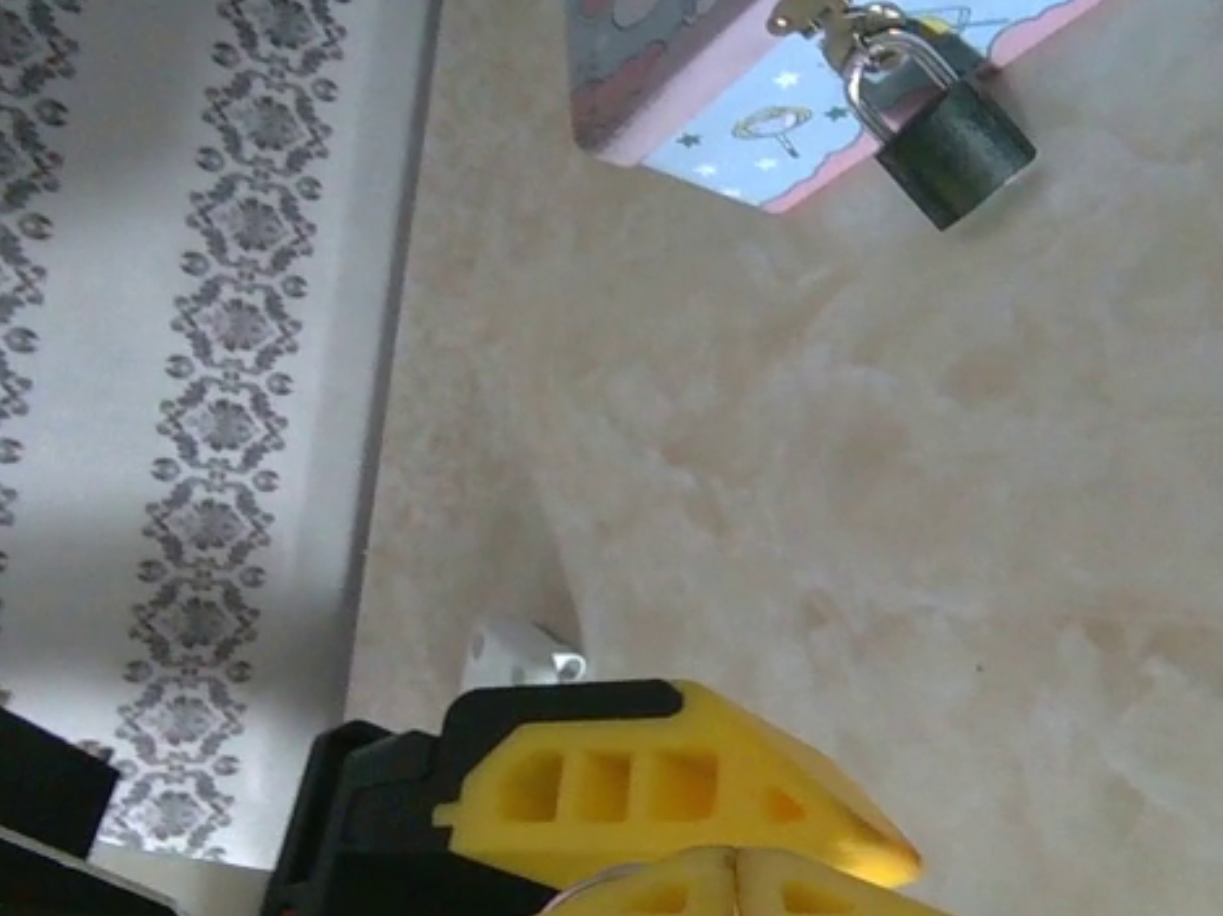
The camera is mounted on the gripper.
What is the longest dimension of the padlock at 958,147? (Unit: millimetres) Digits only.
50
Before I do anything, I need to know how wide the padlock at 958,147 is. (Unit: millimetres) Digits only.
29
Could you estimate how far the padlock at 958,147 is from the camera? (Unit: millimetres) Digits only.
260
